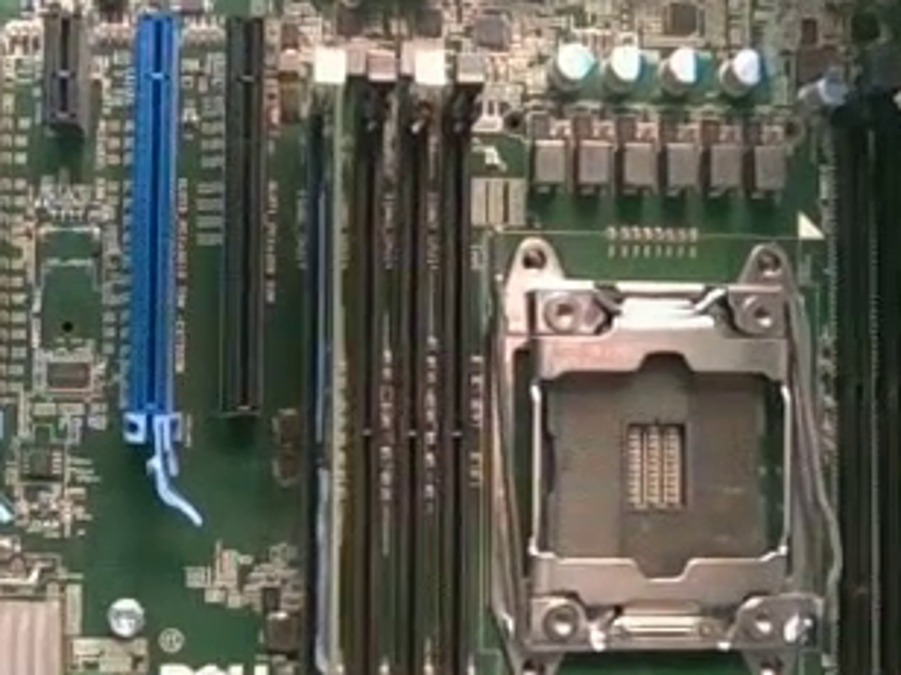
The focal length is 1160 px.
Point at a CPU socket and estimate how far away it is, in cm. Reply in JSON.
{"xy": [653, 492], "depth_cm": 26.8}
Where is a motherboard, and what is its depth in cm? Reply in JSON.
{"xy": [375, 296], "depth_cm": 26.7}
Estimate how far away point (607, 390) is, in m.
0.268
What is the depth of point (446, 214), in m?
0.269
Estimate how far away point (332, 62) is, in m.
0.252
